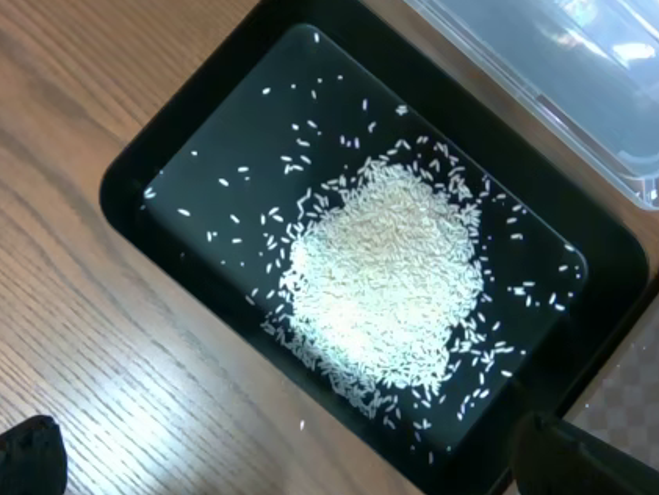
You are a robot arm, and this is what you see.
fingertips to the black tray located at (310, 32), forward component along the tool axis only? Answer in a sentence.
In the gripper's forward direction, the gap from the tips to the black tray located at (310, 32) measures 11.2 in.
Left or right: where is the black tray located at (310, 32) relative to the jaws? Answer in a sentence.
The lateral correction needed for the black tray located at (310, 32) is to the right.
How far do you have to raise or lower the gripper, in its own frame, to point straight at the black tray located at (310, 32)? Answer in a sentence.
The up/down offset of the black tray located at (310, 32) from the tool axis, in the gripper's frame, is 2.4 in up.
